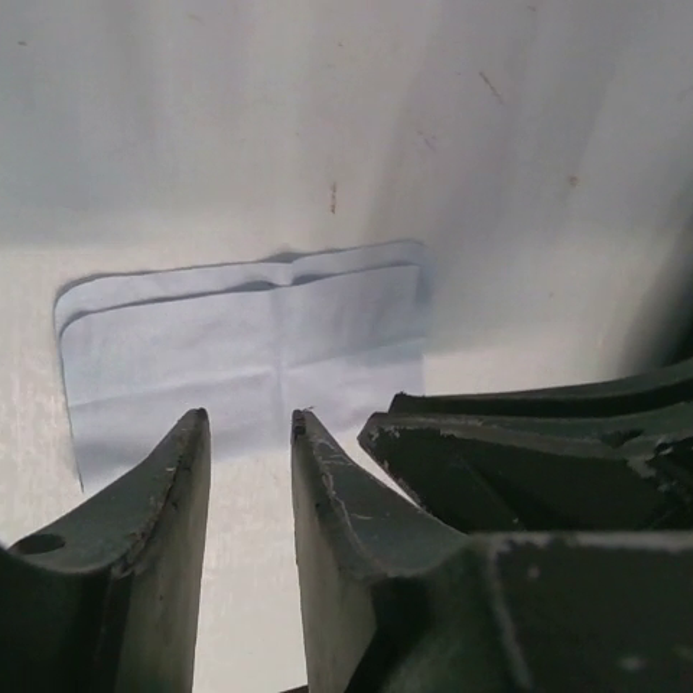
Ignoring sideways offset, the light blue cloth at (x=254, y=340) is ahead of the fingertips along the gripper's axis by 5.7 cm.
